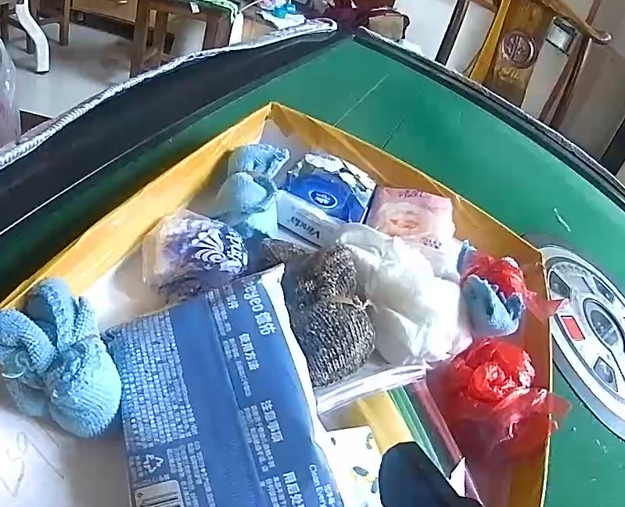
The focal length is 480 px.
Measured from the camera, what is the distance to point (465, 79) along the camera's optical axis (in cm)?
72.8

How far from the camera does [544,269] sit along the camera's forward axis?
1.007 feet

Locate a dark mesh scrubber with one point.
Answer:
[329,310]

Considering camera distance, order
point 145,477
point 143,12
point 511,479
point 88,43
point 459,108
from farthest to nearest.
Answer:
point 88,43 > point 143,12 > point 459,108 > point 511,479 > point 145,477

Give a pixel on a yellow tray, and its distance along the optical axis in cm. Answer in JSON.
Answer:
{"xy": [75, 255], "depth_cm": 17.9}

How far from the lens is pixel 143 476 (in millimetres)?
137

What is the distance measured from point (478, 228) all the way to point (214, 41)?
1693 millimetres

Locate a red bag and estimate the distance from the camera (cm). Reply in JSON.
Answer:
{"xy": [497, 388], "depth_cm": 21.4}

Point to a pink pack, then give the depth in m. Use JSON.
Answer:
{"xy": [411, 216], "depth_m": 0.297}

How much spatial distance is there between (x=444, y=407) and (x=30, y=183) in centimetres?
25.6

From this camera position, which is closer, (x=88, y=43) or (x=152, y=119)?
(x=152, y=119)

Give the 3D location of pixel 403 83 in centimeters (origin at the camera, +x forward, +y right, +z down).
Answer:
(61.9, 13.2, -22.6)

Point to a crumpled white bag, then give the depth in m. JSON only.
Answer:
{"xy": [411, 287], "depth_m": 0.228}

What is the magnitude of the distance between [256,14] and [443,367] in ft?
7.457

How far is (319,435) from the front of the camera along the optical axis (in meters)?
0.148

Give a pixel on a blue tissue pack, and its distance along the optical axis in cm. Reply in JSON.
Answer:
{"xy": [224, 443], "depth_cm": 14.4}

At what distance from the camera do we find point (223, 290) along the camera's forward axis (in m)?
0.181

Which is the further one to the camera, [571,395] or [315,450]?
[571,395]

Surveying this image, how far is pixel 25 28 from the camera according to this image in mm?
1663

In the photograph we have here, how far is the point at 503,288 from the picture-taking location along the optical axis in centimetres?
24.8

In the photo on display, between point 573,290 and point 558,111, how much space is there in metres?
1.015

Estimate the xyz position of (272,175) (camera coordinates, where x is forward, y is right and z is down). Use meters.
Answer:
(0.287, -0.023, -0.047)

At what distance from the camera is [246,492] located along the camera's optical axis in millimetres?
135
